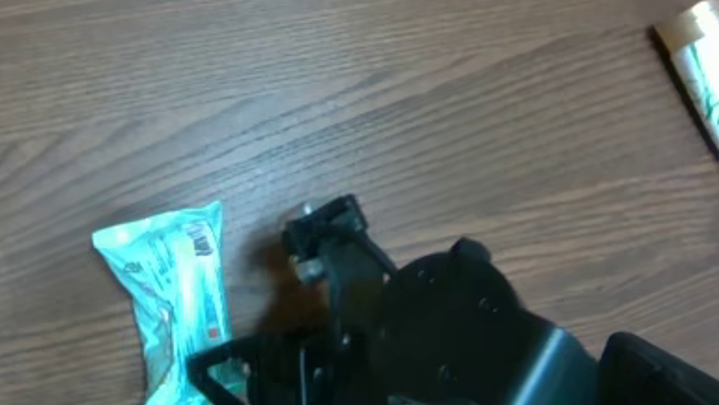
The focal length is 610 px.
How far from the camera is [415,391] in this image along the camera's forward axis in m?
0.215

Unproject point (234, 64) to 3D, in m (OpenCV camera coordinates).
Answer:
(-0.091, -0.100, 0.425)

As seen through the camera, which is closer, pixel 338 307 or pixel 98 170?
pixel 338 307

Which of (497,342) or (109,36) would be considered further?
(109,36)

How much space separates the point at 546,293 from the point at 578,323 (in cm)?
3.2

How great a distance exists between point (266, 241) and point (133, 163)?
0.346 feet

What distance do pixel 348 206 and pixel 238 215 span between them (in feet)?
0.373

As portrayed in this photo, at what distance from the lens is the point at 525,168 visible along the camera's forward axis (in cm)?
48.1

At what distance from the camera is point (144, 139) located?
1.311 feet

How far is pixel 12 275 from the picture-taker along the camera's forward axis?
1.199 feet

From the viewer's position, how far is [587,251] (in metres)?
0.488

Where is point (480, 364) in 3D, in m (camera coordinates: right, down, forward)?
(0.038, 0.052, 0.209)

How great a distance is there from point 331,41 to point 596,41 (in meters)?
0.222

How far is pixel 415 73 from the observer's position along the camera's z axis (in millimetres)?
465

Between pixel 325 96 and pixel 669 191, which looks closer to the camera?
pixel 325 96

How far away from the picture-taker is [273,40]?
43.5cm

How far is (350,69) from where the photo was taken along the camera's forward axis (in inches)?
17.71

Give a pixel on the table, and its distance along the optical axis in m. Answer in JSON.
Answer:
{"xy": [294, 49], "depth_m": 0.439}
